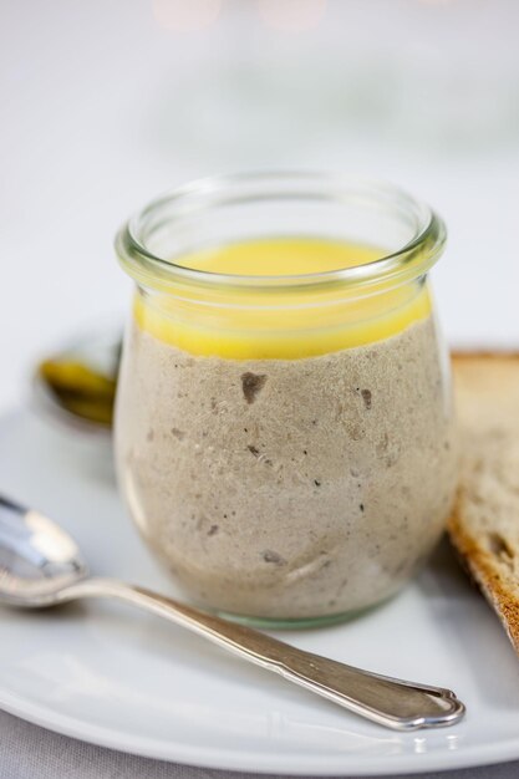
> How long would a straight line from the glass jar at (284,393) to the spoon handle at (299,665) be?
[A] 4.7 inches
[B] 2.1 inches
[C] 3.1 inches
[B] 2.1 inches
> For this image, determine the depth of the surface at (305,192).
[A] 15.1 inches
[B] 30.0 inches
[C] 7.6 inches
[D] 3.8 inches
[A] 15.1 inches
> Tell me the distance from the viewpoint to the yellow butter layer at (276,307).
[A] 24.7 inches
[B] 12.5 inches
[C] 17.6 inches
[B] 12.5 inches
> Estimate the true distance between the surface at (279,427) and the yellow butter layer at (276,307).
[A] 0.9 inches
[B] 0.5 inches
[A] 0.9 inches
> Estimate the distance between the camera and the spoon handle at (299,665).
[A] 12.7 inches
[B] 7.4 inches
[A] 12.7 inches
